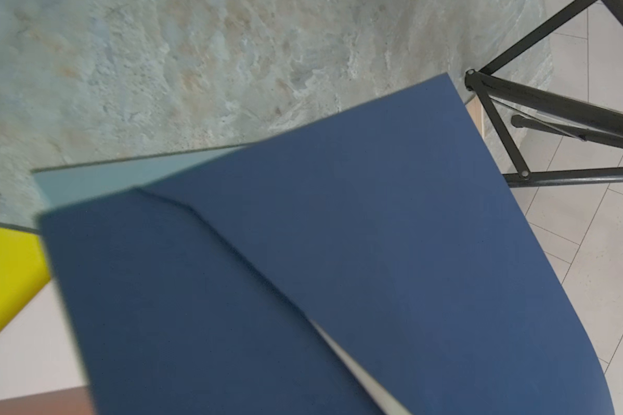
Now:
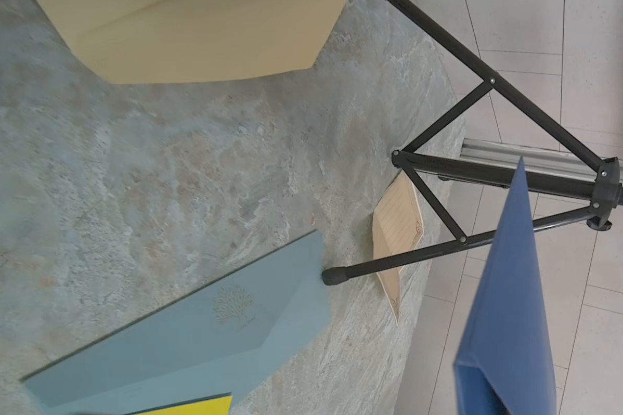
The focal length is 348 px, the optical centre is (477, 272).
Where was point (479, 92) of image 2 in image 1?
[580, 3]
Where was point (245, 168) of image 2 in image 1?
[303, 26]
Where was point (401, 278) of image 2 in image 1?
hidden
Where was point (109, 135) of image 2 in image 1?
out of view
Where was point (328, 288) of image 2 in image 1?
hidden
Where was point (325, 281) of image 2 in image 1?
hidden
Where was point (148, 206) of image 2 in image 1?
[191, 28]
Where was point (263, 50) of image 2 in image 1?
out of view
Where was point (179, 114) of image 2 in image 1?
out of view
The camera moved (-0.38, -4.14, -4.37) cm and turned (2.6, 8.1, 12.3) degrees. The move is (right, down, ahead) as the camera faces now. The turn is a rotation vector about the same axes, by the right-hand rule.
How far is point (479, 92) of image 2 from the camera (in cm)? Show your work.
Match in image 1: (580, 3)
Lens distortion: small, but non-square pixels can throw off triangulation
Depth by eye: about 38.1 cm
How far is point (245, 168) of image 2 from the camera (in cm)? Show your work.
Match in image 1: (303, 26)
Lens distortion: small, but non-square pixels can throw off triangulation
Depth by eye: about 27.2 cm
